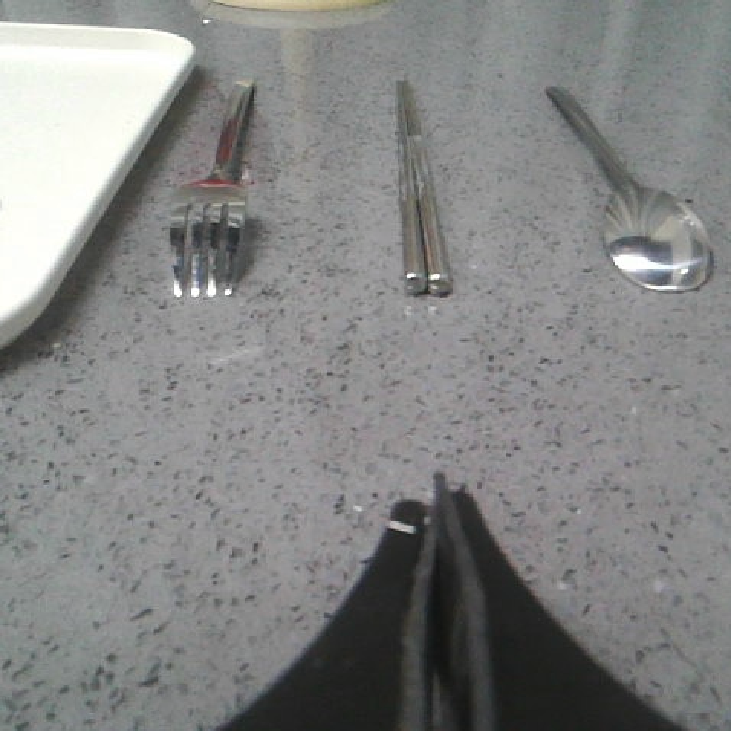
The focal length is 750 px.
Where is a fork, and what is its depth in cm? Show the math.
Location: (216, 201)
Edge pixels: (181, 186), (245, 191)
Apparent span = √((245 - 181)² + (191 - 186)²) = 64 px
Actual span ≈ 2.2 cm
Distance from the camera = focal length × actual span / apparent span = 750 × 2.2 / 64 = 25.8 cm
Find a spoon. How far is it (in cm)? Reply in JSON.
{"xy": [646, 230], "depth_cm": 27.2}
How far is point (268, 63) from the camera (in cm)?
39.7
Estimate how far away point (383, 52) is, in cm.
42.1
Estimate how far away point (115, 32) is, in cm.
37.8
